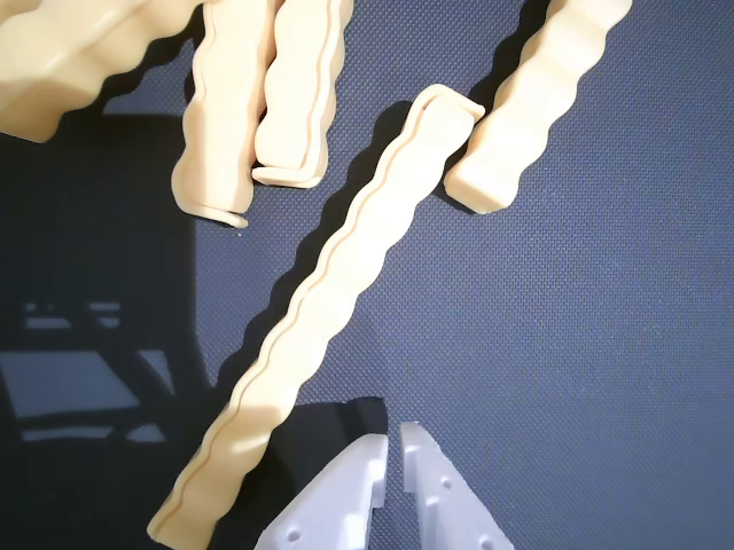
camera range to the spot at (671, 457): 108 mm
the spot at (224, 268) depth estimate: 95 mm
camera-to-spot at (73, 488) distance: 95 mm
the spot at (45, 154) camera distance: 92 mm
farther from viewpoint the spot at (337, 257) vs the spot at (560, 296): the spot at (560, 296)
